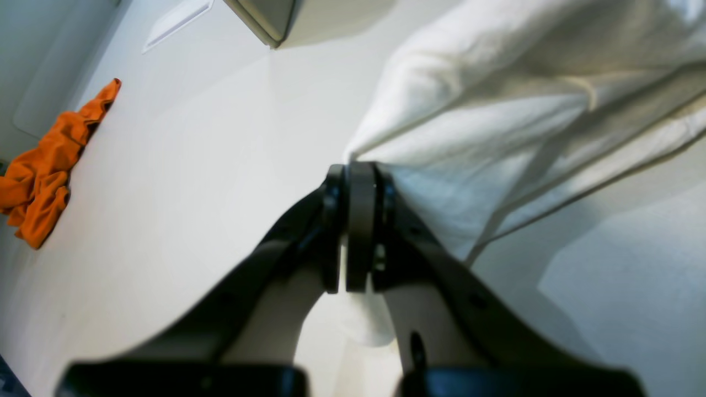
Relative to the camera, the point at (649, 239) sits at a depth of 134 millimeters.
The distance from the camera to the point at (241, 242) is 271 millimeters.
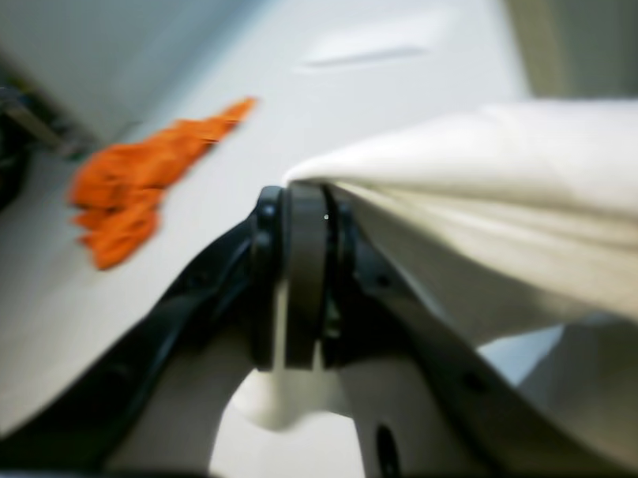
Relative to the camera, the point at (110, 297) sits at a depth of 582 millimeters.
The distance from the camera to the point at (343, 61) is 634 millimeters.
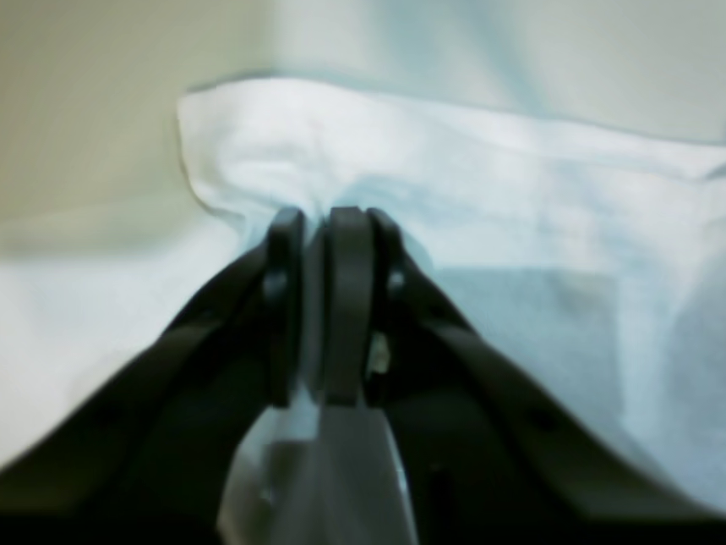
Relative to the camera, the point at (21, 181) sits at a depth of 129 millimeters.
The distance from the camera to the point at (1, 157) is 128 millimeters.
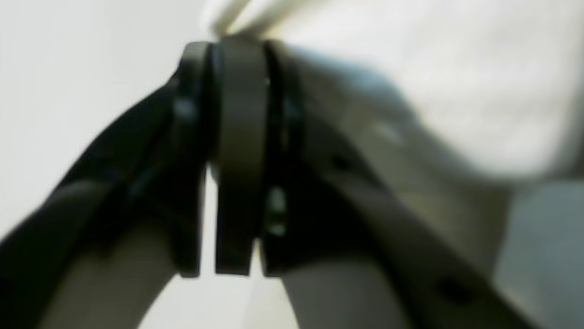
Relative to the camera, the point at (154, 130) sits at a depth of 92 millimeters.
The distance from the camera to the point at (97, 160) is 85 millimeters.
